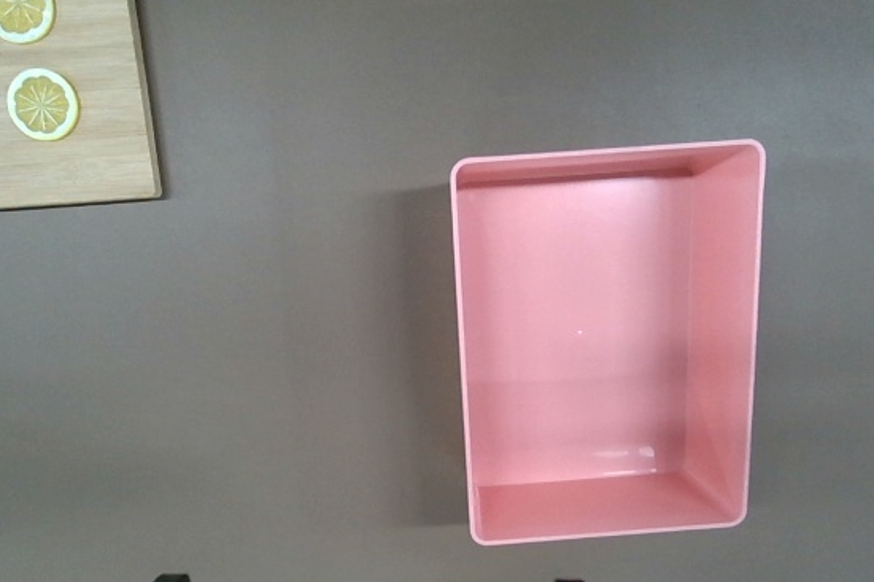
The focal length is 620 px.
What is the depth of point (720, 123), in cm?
55.1
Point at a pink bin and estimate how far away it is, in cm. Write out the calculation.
Pixel: (607, 261)
Edge pixels: (461, 350), (755, 334)
Apparent size = sqrt((755 - 461)^2 + (350 - 334)^2) = 294 px
True size: about 25.2 cm
Depth = focal length * true size / apparent size = 620 * 25.2 / 294 = 53.1 cm
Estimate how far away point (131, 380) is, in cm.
59.8
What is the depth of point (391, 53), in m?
0.536
